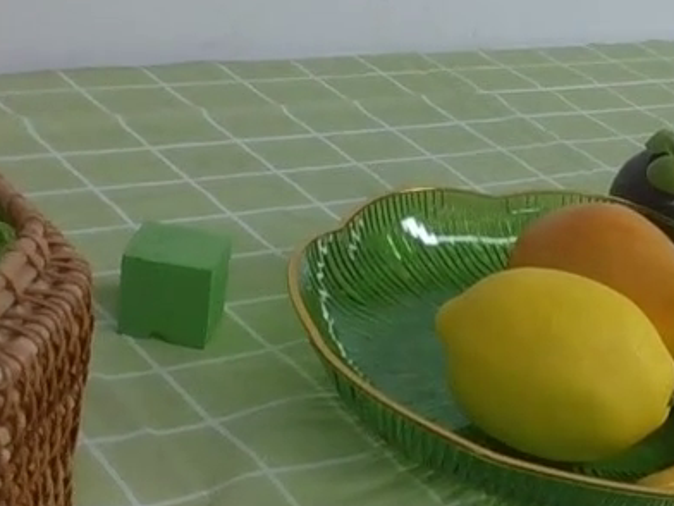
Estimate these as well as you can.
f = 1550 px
[request] Which is the more faraway one, the surface at (59,157) or the surface at (255,455)?
A) the surface at (255,455) B) the surface at (59,157)
[reply] B
[request] Taking depth into account, what's the distance between the surface at (62,284) and the surface at (662,226)?
A) 371 mm B) 264 mm C) 189 mm
[reply] A
[request] At what distance from the camera does the surface at (537,486) appear?
A) 903 mm B) 500 mm
[reply] B
